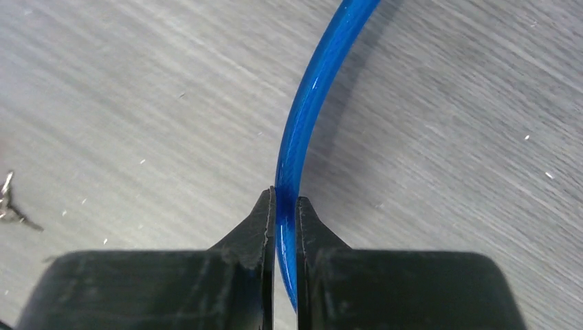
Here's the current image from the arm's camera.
Q1. camera distance: the spot at x=59, y=150 less than the spot at x=192, y=36? (Y/N)
A1. N

Q2. At what distance from the camera does the spot at x=385, y=108 appear in millimetres?
A2. 139

Q3. How much further from the lens than the spot at x=313, y=230 is the spot at x=136, y=123 in millimetres?
A3. 76

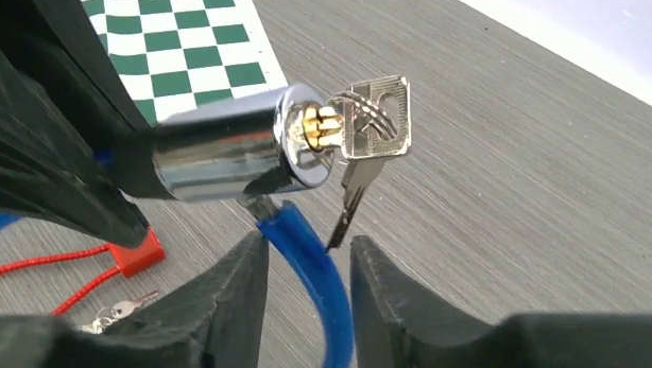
Q4. camera distance: the spot at x=11, y=110 less than the spot at x=525, y=74? (Y/N)
A4. Y

Q5. At what distance from the camera does the spot at x=379, y=74 appear in millimetres?
A5. 496

